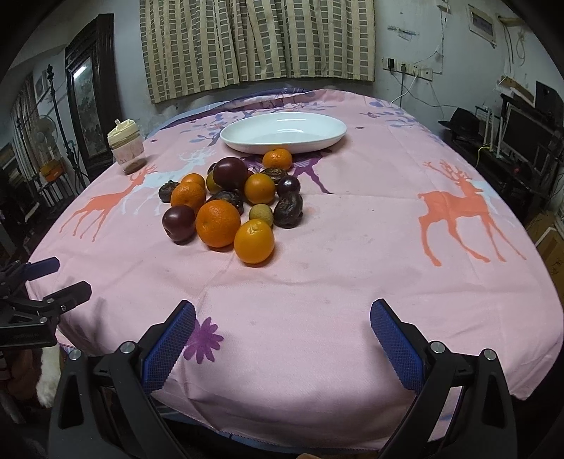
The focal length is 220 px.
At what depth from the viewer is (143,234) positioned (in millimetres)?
238

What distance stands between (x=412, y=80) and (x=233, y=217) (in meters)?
1.432

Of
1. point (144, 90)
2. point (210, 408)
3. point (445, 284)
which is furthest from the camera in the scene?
point (144, 90)

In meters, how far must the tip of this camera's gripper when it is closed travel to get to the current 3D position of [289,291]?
0.024

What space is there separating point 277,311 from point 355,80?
1.357 m

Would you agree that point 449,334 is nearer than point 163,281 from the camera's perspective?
Yes

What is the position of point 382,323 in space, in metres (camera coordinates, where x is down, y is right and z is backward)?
(0.040, 0.048, -0.091)

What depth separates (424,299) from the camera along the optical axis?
0.139m

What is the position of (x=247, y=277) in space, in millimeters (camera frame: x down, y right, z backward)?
(30, -29, -174)

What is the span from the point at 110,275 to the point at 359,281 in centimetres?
25.6

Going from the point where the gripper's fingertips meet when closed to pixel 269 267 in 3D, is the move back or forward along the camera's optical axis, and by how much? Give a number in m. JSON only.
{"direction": "forward", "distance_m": 0.056}

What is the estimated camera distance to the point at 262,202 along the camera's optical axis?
9.75 inches

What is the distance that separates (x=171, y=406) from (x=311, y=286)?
0.476ft

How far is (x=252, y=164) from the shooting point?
340 mm

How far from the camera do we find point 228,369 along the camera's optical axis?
0.116 metres

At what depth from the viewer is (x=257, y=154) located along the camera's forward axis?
1.201ft

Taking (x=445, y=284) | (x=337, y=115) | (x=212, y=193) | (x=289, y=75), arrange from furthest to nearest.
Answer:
1. (x=289, y=75)
2. (x=337, y=115)
3. (x=212, y=193)
4. (x=445, y=284)

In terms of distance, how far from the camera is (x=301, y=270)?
179 mm

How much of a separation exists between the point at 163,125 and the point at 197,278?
30.97 inches

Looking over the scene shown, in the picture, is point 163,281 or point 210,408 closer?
point 210,408

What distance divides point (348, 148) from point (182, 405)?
43.4 cm

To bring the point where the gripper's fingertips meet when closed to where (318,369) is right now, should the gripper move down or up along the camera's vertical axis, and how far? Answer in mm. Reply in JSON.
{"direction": "down", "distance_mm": 41}

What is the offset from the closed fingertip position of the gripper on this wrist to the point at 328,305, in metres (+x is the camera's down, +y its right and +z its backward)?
(0.008, 0.030, -0.014)

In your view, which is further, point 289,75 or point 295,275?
point 289,75

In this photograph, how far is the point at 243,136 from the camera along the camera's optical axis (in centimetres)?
44.1

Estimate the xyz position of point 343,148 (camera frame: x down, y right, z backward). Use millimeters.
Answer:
(-172, 112, -370)

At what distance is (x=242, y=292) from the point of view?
0.155 metres
